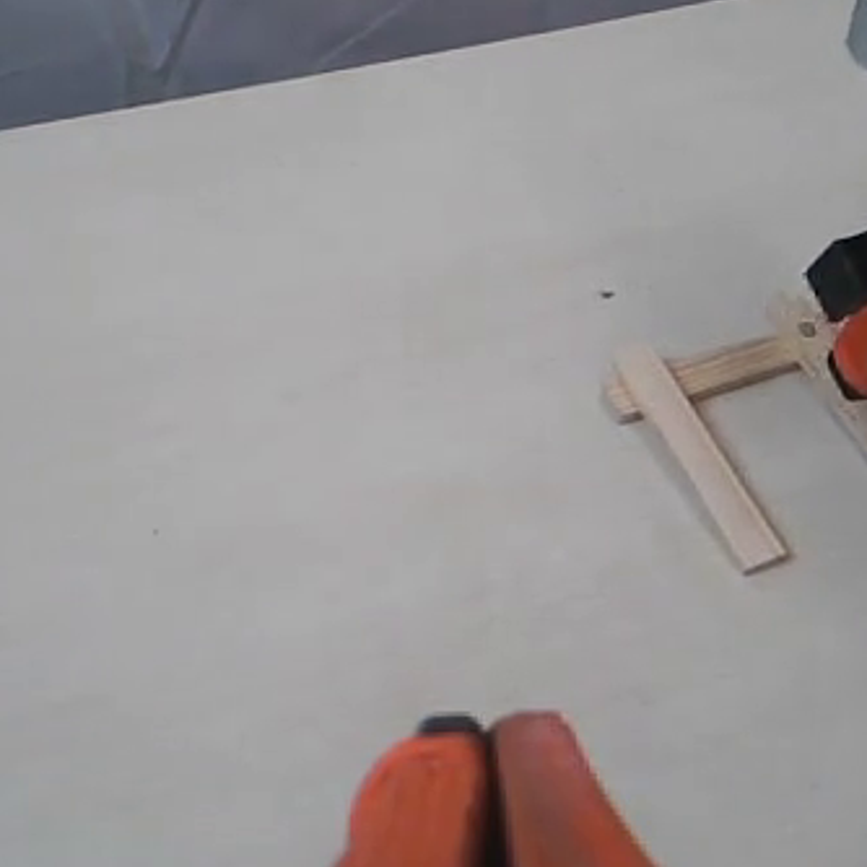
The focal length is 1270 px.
The separation between the fingertips and the wooden stick at (x=645, y=375) measures 42.9 centimetres.
